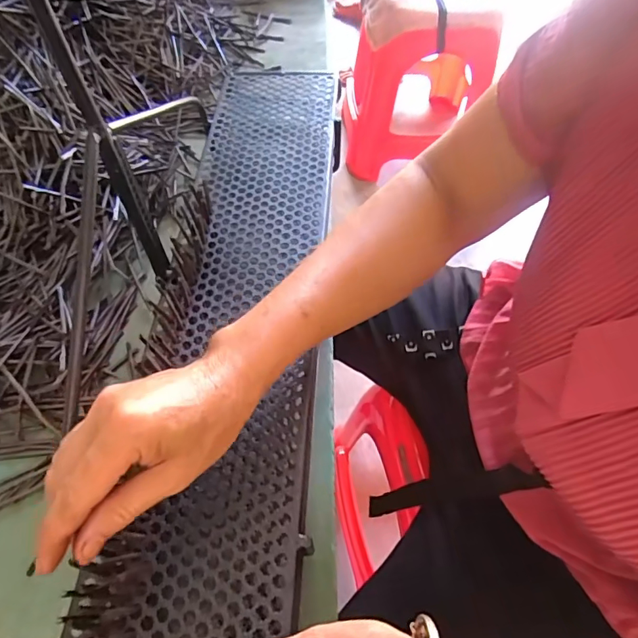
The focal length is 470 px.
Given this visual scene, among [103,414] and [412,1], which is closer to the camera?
[103,414]

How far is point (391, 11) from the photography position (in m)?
1.08

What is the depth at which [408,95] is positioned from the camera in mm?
1616

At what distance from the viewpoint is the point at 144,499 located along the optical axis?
0.25 meters

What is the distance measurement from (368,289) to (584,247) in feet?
0.44

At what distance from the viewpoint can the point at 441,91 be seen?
1632 millimetres

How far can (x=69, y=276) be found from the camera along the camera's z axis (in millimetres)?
485

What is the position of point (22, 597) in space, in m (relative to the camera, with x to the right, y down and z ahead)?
(-0.231, 0.216, 0.367)

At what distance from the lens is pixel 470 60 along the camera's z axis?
121.5 centimetres

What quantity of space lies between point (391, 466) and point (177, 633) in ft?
1.47

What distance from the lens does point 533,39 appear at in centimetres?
27.0

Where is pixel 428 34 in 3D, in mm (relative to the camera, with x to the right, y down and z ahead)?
(266, -701, 1126)

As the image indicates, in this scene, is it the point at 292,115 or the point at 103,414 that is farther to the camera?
the point at 292,115

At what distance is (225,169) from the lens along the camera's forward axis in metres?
0.49

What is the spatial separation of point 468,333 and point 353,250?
21.4 centimetres

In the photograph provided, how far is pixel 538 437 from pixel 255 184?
1.122 feet

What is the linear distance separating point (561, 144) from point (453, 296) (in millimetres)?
292

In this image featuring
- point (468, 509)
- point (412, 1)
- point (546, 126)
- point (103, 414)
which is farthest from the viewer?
point (412, 1)

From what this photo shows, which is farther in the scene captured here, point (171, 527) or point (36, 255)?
point (36, 255)

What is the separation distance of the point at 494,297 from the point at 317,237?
191 millimetres

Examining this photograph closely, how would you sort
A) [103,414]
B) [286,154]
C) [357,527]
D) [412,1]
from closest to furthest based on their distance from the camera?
[103,414] < [286,154] < [357,527] < [412,1]

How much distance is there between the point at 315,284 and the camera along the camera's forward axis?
312mm

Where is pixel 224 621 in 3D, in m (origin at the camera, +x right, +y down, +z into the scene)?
(-0.058, 0.182, 0.291)
